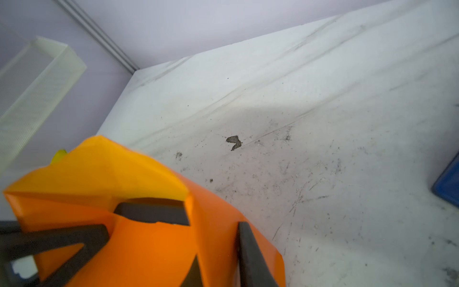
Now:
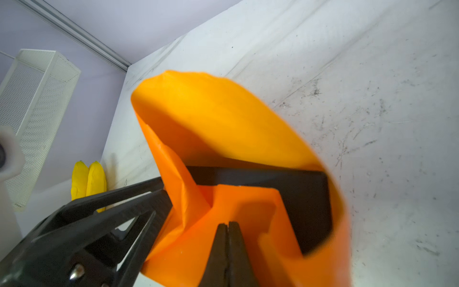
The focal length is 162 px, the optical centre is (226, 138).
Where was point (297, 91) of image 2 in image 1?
[272, 132]
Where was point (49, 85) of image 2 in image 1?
[53, 74]
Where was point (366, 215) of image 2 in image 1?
[306, 267]
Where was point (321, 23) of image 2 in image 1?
[304, 78]
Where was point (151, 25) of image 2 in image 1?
[163, 41]
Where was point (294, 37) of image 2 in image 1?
[280, 84]
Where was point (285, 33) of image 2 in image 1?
[274, 78]
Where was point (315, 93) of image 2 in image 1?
[286, 139]
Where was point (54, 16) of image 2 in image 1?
[78, 14]
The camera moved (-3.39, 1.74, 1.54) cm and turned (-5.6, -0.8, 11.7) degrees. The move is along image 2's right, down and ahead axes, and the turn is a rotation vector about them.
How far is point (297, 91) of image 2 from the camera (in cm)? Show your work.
In image 1: (272, 132)
Lens distortion: small
Without the rotation = (272, 132) rotated by (5.6, 0.8, -11.7) degrees = (271, 106)
Shift in x = 271 - 297 = -26 px
Pixels from centre = 271 - 226 = 45 px
Depth = (focal length × move right - pixels from centre × move ahead) / shift = (162 × (-3.39) - 45 × 1.54) / (-26) = (-549.18 - 69.3) / (-26) = -618.48 / (-26) = 23.8 cm
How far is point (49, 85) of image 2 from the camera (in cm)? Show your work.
In image 1: (53, 74)
Lens distortion: small
Without the rotation = (53, 74) rotated by (5.6, 0.8, -11.7) degrees = (41, 94)
Shift in y = 94 - 85 = 9 px, too small to triangulate
Estimated depth ≈ 35.9 cm
